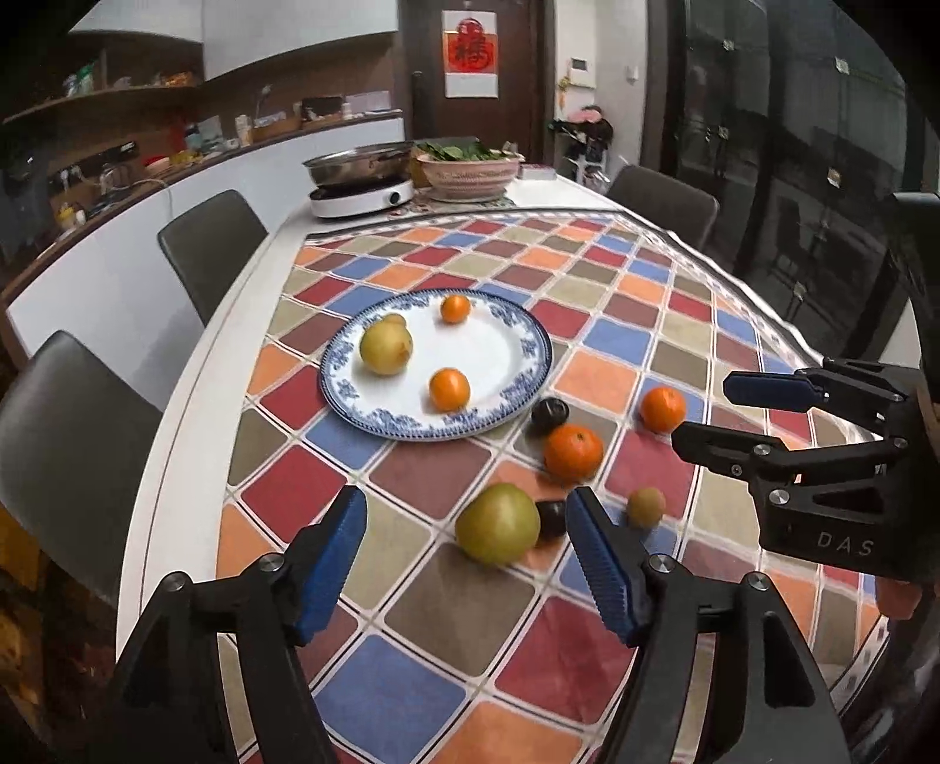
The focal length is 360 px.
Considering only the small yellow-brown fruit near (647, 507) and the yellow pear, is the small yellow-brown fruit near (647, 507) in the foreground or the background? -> the foreground
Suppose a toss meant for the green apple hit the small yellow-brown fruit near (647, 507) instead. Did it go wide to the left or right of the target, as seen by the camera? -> right
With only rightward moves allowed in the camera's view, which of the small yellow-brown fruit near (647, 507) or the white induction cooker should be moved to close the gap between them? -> the white induction cooker
